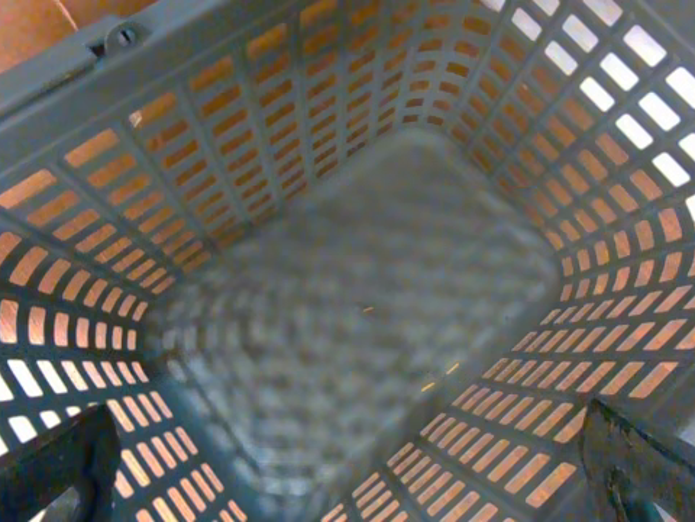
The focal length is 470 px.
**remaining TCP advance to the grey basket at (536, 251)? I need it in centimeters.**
Approx. 34.3 cm

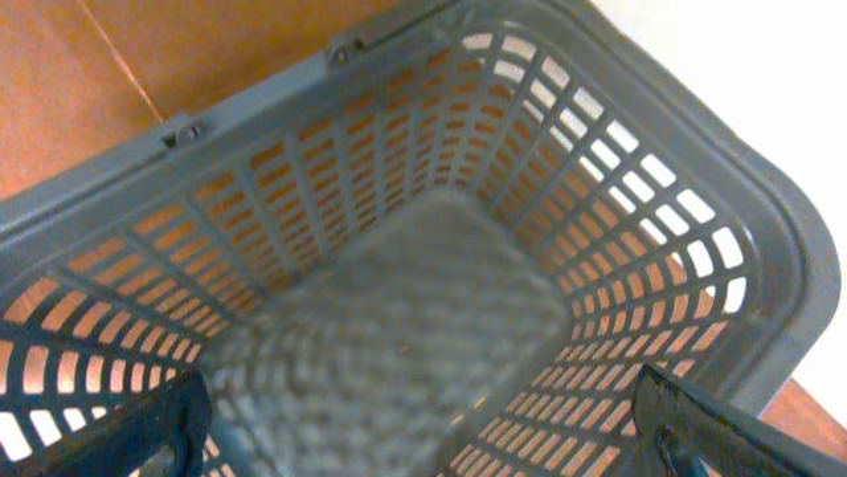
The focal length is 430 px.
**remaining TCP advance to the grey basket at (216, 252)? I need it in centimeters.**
Approx. 21.0 cm

